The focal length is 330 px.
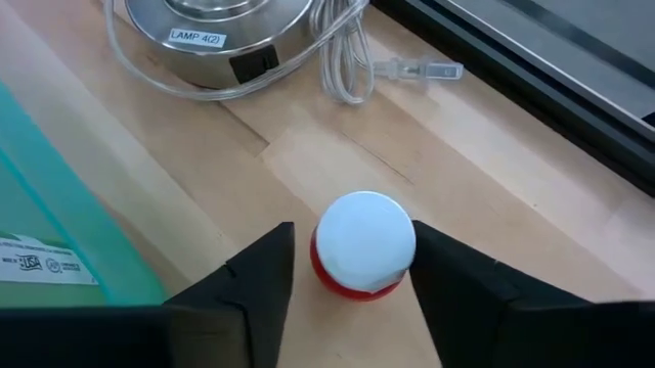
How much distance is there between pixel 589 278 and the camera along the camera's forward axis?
17.7cm

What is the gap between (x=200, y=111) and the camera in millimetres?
216

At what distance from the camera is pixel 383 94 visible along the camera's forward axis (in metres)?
0.217

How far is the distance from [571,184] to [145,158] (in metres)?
0.260

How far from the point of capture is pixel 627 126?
18.7 centimetres

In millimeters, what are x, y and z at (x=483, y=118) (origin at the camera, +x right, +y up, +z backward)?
(101, 40, -209)

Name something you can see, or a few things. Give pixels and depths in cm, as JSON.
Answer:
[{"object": "small red paint bottle", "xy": [364, 250], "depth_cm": 8.7}]

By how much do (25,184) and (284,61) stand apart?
0.144 metres

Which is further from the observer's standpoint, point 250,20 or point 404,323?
point 250,20

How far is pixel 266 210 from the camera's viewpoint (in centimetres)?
19.4

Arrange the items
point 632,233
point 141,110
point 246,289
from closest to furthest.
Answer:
point 246,289 < point 632,233 < point 141,110

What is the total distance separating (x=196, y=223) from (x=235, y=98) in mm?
85

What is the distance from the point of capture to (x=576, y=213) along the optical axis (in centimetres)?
18.8

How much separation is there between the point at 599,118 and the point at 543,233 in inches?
3.01

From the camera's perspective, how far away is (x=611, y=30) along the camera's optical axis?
9.14 inches

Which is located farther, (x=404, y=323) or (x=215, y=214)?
(x=215, y=214)

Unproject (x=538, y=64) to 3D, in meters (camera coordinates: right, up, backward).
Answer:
(0.131, 0.072, -0.201)

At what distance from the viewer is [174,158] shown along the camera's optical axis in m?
0.206
